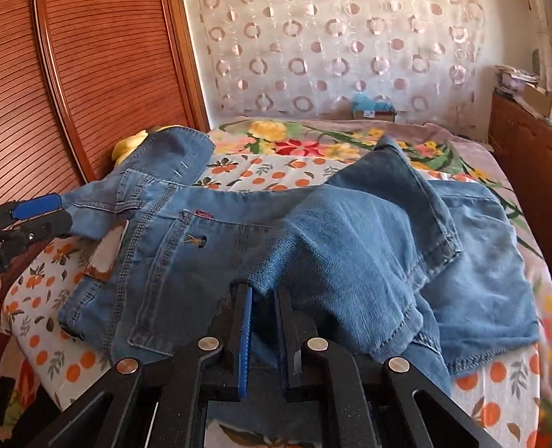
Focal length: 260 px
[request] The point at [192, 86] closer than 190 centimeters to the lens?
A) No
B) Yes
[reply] B) Yes
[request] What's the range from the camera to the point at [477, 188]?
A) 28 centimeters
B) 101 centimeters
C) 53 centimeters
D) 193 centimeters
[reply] A) 28 centimeters
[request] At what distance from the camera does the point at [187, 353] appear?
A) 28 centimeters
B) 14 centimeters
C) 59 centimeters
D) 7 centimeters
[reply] D) 7 centimeters
